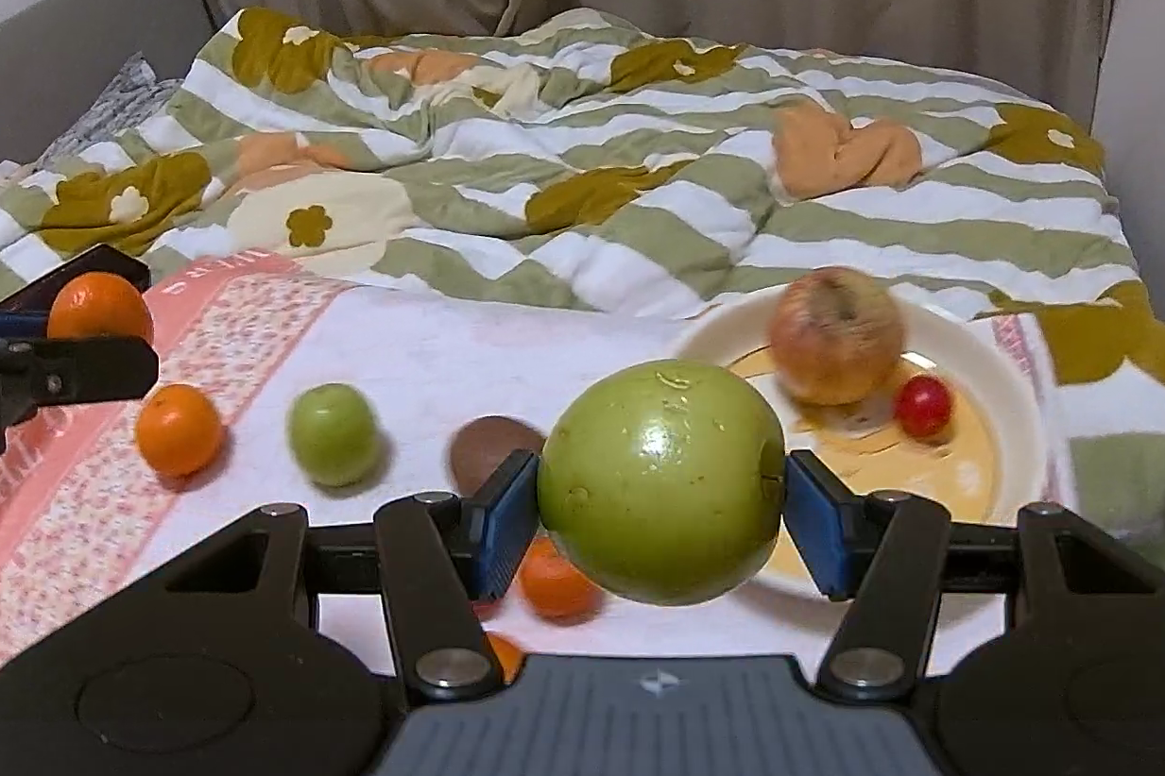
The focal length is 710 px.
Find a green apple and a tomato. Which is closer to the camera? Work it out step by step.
Green apple: at (662, 481), depth ≈ 11.5 cm
Tomato: at (924, 406), depth ≈ 33.4 cm
Comparison: 11.5 < 33.4
Answer: green apple
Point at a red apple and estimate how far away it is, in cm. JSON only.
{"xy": [837, 335], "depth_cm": 32.9}
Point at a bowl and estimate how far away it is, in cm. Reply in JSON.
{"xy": [1021, 415], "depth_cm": 32.2}
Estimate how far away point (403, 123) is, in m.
1.05
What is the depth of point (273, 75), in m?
1.08
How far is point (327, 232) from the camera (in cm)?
85.0
